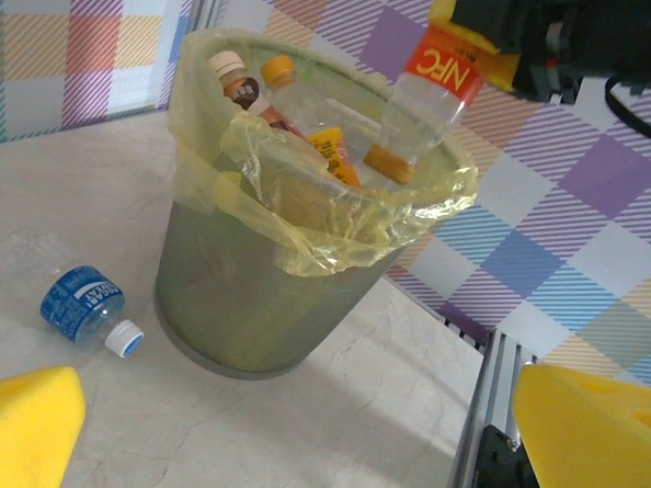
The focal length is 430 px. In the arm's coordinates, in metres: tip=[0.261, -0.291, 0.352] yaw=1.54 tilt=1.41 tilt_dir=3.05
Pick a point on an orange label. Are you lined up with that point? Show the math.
Orange label: pixel (445, 59)
Spot straight below the gripper: below the picture
Offset right in the picture ≈ 0.096 m
Offset up in the picture ≈ 0.255 m
Picture right, in the arm's axes = (cos(yaw), sin(yaw)) = (cos(1.54), sin(1.54)) = (0.031, 1.000)
Picture up, in the arm's axes = (-sin(yaw), cos(yaw)) = (-1.000, 0.031)
Move = offset right × picture right + offset up × picture up = 0.096 × (0.031, 1.000) + 0.255 × (-1.000, 0.031) = (-0.252, 0.104) m
New position = tip + move = (0.261, -0.291) + (-0.252, 0.104) = (0.009, -0.187) m
Length of the move = √((-0.252)² + 0.104²) = 0.273 m
Lined up (within 0.02 m)? 0.273 ≥ 0.02, so no
